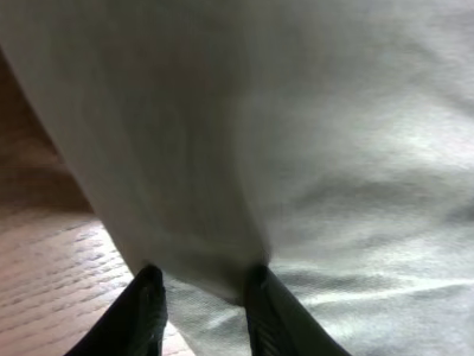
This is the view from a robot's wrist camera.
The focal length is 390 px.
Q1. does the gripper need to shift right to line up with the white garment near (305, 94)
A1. Yes.

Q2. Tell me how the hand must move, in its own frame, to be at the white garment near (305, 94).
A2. Right 27 millimetres, up 40 millimetres, forward 29 millimetres.

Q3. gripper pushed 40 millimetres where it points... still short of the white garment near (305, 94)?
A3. No.

